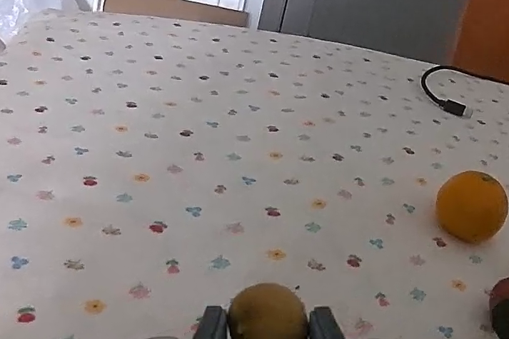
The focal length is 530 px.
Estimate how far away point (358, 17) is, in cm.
165.9
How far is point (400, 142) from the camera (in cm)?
35.1
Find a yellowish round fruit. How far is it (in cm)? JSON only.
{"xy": [473, 201], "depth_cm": 26.0}
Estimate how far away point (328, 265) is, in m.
0.23
